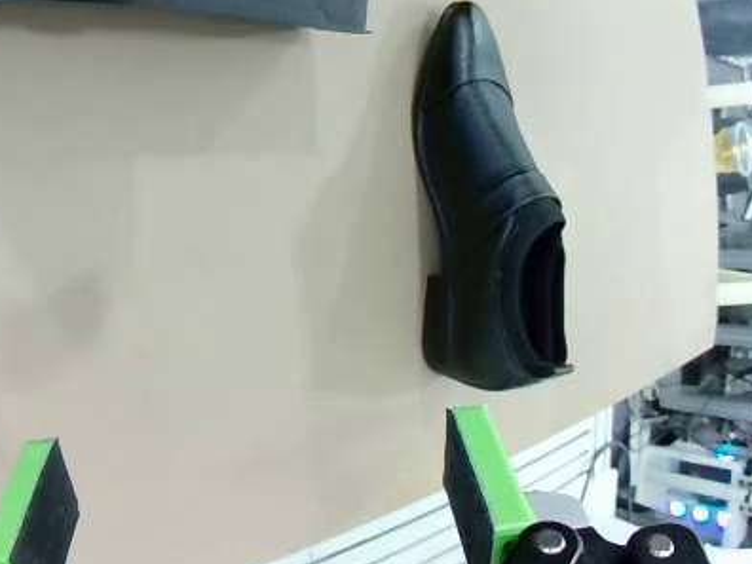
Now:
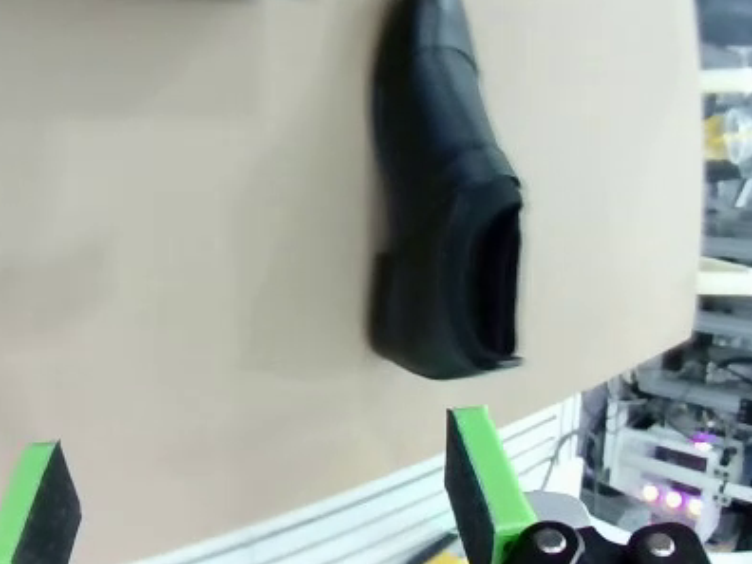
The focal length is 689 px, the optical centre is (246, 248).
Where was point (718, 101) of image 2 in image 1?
[723, 115]
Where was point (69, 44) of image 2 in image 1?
[143, 87]
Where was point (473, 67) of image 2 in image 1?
[509, 97]
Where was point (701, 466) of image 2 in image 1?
[725, 477]
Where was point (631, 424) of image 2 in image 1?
[654, 441]
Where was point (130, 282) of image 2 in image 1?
[207, 310]
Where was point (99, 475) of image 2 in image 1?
[182, 497]
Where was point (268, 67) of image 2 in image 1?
[324, 104]
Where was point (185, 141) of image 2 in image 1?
[252, 176]
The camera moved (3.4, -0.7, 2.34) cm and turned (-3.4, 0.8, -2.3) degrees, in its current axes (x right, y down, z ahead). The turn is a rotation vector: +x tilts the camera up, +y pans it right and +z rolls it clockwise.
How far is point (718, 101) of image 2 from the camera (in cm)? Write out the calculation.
Same point in image 1: (723, 115)
Lens distortion: too large to triangulate
Estimated depth: about 102.4 cm
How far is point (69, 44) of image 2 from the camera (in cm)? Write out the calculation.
Same point in image 1: (143, 87)
Lens distortion: too large to triangulate
Estimated depth: about 33.6 cm
